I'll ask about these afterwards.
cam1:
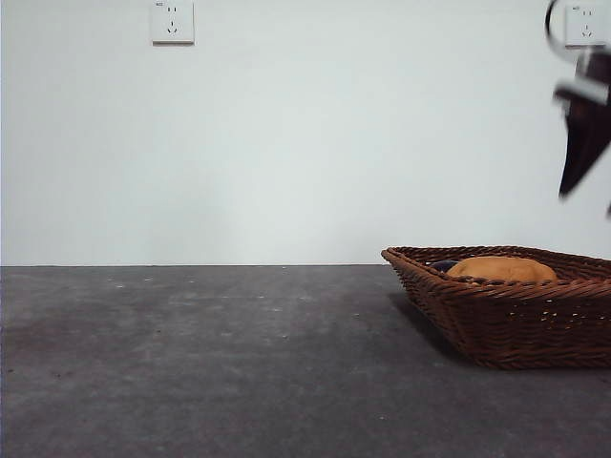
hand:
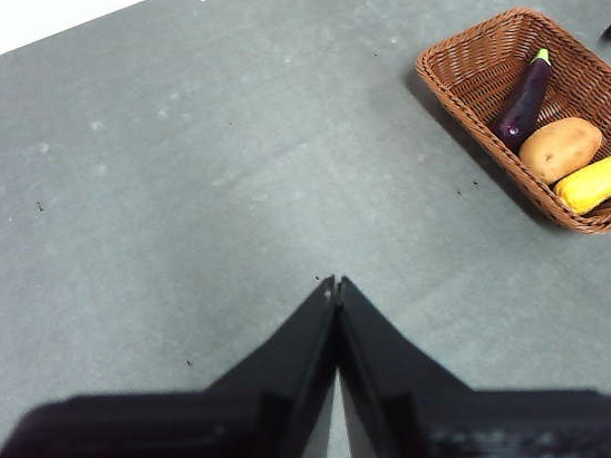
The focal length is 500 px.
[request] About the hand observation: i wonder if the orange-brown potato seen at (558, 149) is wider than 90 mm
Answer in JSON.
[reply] {"answer": false}
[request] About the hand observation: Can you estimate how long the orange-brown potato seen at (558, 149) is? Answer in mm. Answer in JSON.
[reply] {"answer_mm": 93}
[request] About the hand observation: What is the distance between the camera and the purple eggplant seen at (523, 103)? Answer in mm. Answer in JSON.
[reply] {"answer_mm": 599}
